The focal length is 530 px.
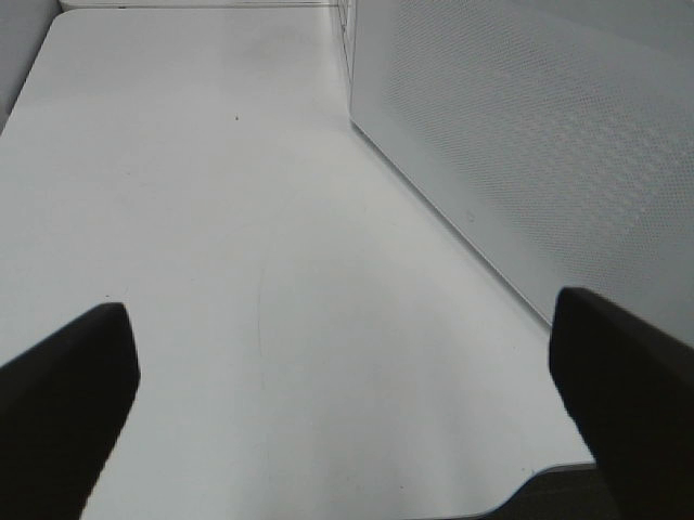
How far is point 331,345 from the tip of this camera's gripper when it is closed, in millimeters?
287

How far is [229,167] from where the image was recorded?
52.0cm

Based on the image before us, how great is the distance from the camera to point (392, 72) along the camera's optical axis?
1.512 ft

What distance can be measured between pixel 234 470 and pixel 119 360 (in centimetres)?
26.3

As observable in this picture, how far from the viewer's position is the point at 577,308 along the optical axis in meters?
0.111

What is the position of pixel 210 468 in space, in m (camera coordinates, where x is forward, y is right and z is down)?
(0.345, -0.086, 0.149)

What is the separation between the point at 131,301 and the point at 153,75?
11.96 inches

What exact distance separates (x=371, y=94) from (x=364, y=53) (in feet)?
0.122

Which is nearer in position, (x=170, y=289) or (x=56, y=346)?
(x=56, y=346)

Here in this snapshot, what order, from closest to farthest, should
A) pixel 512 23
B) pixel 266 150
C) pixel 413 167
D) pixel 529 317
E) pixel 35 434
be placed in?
pixel 35 434, pixel 512 23, pixel 529 317, pixel 413 167, pixel 266 150

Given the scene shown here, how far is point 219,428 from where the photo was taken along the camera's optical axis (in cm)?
36.2

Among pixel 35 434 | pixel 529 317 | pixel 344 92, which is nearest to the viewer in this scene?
pixel 35 434

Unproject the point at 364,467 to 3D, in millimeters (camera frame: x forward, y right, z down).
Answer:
(349, 13, 150)

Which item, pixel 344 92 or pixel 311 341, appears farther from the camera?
pixel 344 92

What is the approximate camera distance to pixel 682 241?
0.280 m

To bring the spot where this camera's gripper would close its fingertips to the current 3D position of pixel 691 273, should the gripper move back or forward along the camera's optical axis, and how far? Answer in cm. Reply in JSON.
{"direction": "forward", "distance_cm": 16.1}

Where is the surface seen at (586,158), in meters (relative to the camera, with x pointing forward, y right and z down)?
(0.314, 0.140, -0.045)

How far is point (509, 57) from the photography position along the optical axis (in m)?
0.337

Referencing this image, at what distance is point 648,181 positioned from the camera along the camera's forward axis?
0.932 ft

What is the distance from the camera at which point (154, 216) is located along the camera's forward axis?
1.569 feet

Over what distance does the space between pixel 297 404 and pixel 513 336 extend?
17.2cm

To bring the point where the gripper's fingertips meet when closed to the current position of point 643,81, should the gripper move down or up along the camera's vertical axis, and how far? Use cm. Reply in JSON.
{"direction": "up", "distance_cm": 10.8}

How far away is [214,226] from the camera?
1.550ft

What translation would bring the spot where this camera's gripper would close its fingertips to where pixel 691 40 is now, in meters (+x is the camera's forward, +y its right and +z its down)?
(0.119, 0.154, -0.119)

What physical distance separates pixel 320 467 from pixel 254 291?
14.5 cm

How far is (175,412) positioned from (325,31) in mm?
499

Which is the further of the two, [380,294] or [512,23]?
[380,294]
